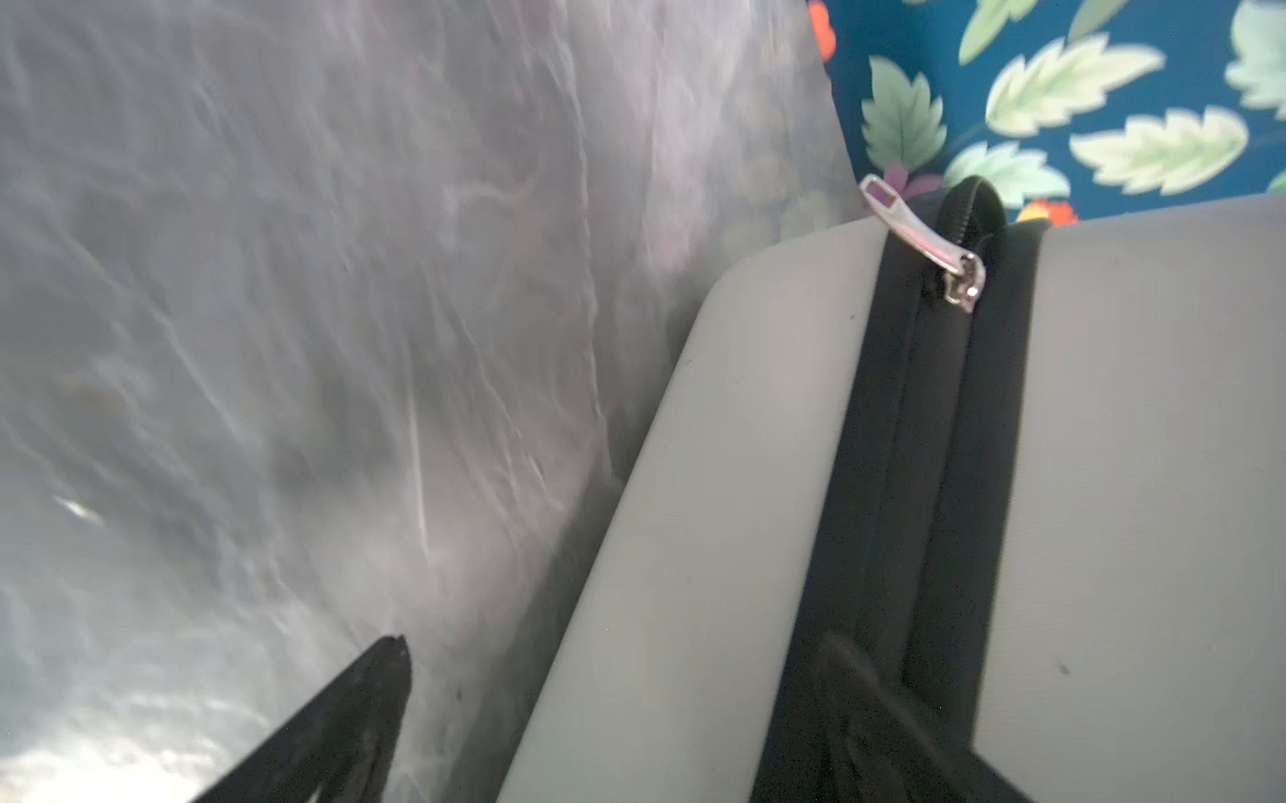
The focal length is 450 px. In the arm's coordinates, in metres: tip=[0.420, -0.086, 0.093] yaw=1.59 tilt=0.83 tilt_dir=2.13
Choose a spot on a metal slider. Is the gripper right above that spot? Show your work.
Metal slider: pixel (962, 265)
Spot straight below the gripper: (456, 555)
Offset right in the image ≈ 0.087 m
Offset up in the image ≈ 0.083 m
Image right, in the arm's axes = (cos(yaw), sin(yaw)) = (cos(1.59), sin(1.59)) = (-0.019, 1.000)
Image up, in the arm's axes = (-sin(yaw), cos(yaw)) = (-1.000, -0.019)
Move = offset right * image right + offset up * image up = 0.087 * (-0.019, 1.000) + 0.083 * (-1.000, -0.019) = (-0.085, 0.085) m
Target = tip + move = (0.420, -0.086) + (-0.085, 0.085) = (0.335, -0.001) m
Distance to move = sqrt((-0.085)^2 + 0.085^2) = 0.120 m
Lined up (within 0.02 m)? 0.120 >= 0.02, so no
